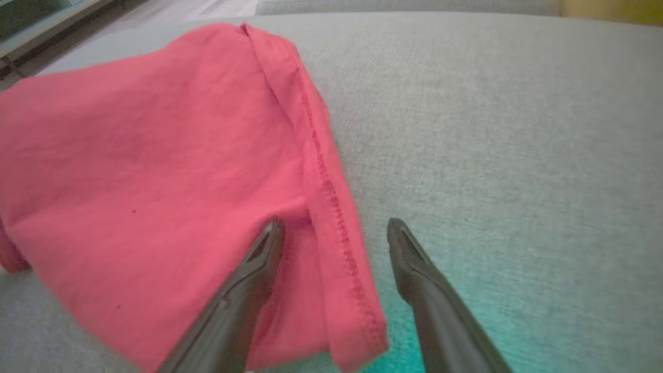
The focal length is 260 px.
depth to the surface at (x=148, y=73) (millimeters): 141
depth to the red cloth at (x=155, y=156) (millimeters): 126
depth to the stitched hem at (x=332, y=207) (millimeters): 97
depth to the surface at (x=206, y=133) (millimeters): 131
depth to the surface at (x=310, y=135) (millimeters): 114
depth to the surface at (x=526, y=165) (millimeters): 129
